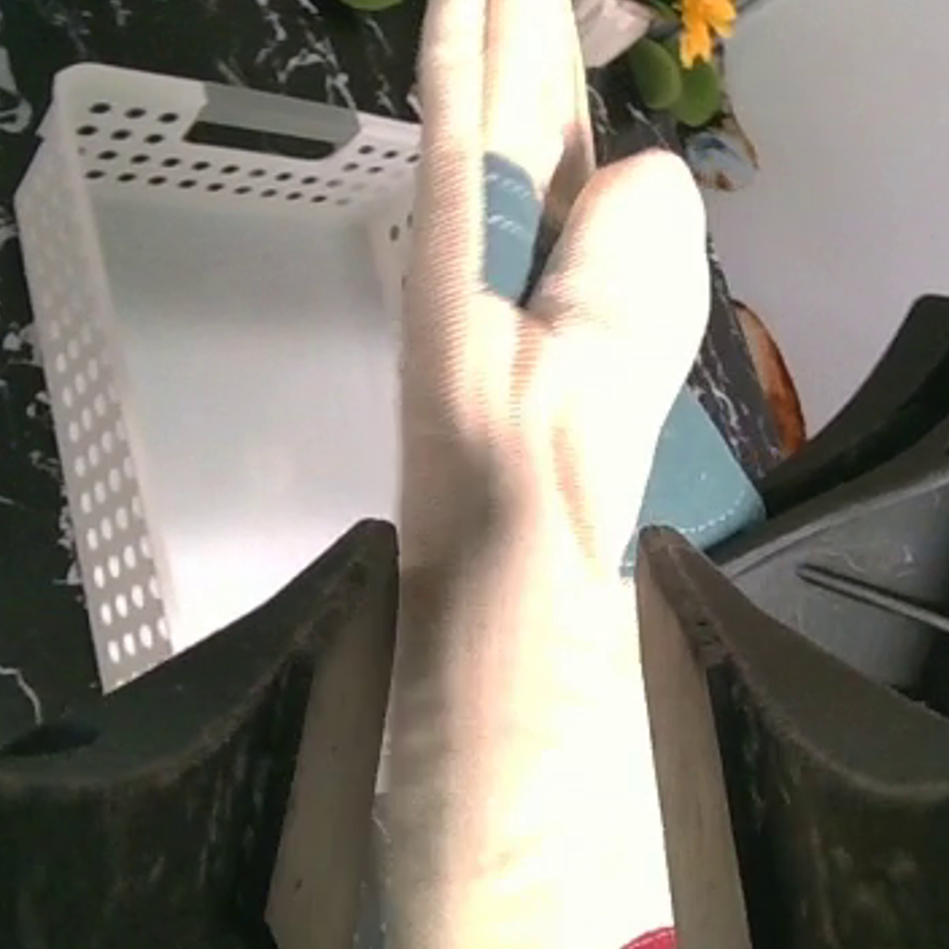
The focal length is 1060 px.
Operator: Toward the cream glove at pixel column 527, row 874: does the storage basket at pixel column 214, row 230 go closer to the camera or farther from the camera?
Robot: closer
Operator: To reach the cream glove at pixel column 527, row 874, does the storage basket at pixel column 214, row 230 need to go left or right, judging by the image?
Robot: right
Operator: Say whether the storage basket at pixel column 214, row 230 appears up or down from the cream glove at pixel column 527, row 874 in the image.
Robot: up
